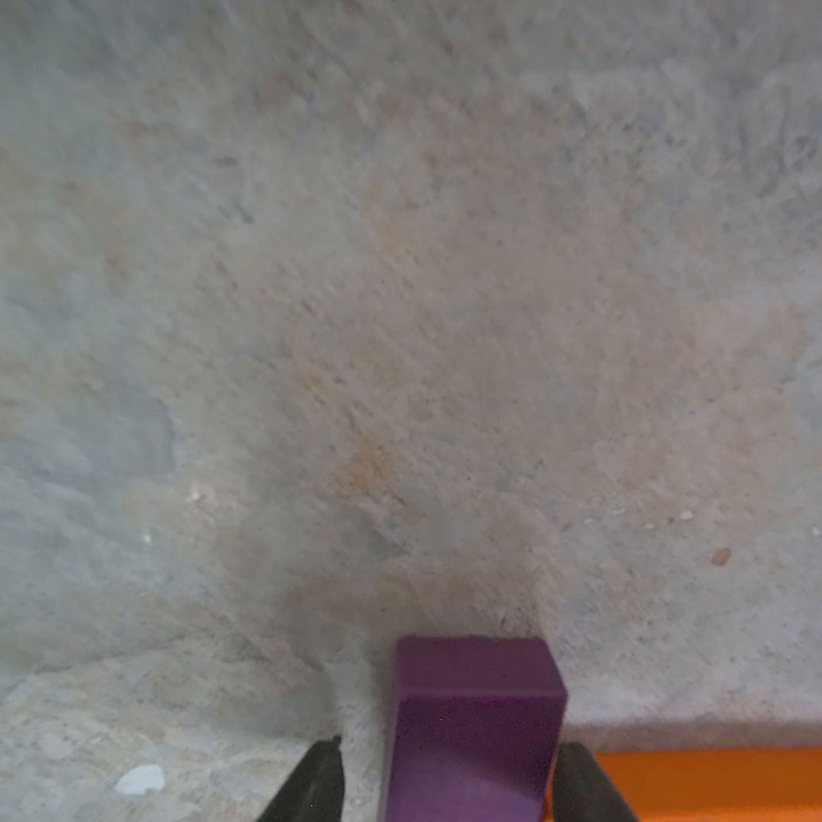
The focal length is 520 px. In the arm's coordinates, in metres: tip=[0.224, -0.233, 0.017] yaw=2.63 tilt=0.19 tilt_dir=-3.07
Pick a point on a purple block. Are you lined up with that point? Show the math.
Purple block: at (467, 782)
Spot straight below the gripper: (451, 760)
Error right in the image ≈ 0.001 m
Error up in the image ≈ 0.006 m (as if seen from straight overhead; perspective puts the point's pixel below the landing spot)
Image right, in the arm's axes = (cos(yaw), sin(yaw)) = (cos(2.63), sin(2.63)) = (-0.872, 0.490)
Image up, in the arm's axes = (-sin(yaw), cos(yaw)) = (-0.490, -0.872)
Move = error right · image right + error up · image up = 0.001 · (-0.872, 0.490) + 0.006 · (-0.490, -0.872) = (-0.004, -0.005) m
Target = tip + move = (0.224, -0.233) + (-0.004, -0.005) = (0.220, -0.238) m
Distance to move = √((-0.004)² + (-0.005)²) = 0.006 m
Lined up (within 0.02 m)? 0.006 < 0.02, so yes
